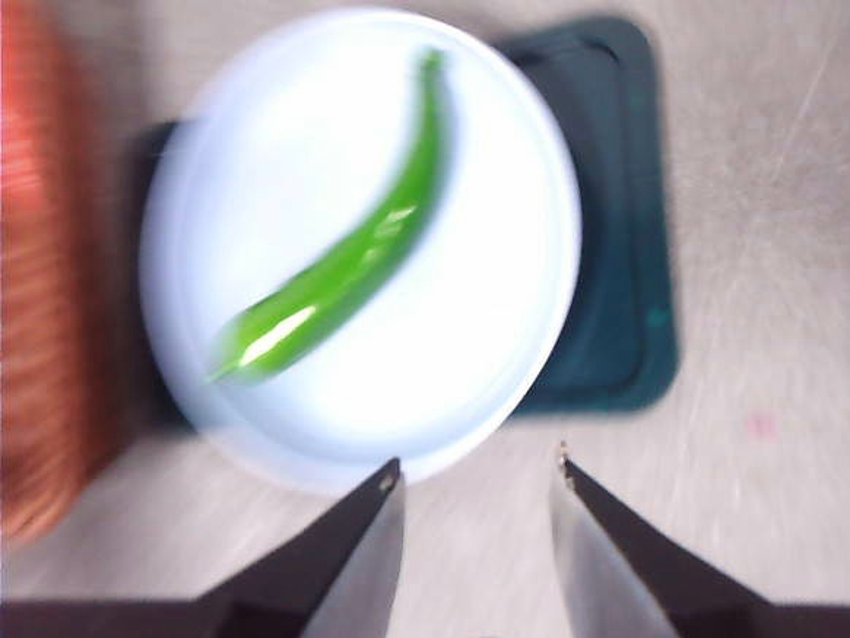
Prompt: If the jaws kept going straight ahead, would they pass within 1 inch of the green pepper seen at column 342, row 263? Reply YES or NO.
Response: NO.

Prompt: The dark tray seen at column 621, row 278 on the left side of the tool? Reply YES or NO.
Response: NO.

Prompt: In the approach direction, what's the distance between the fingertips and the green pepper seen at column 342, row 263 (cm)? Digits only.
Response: 15.3

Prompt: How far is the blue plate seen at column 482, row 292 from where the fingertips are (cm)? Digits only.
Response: 15.7

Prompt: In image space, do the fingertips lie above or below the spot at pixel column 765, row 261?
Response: Below.

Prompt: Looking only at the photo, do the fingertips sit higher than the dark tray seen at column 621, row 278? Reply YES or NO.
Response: NO.

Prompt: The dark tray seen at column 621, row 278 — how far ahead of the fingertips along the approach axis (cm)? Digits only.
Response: 14.4

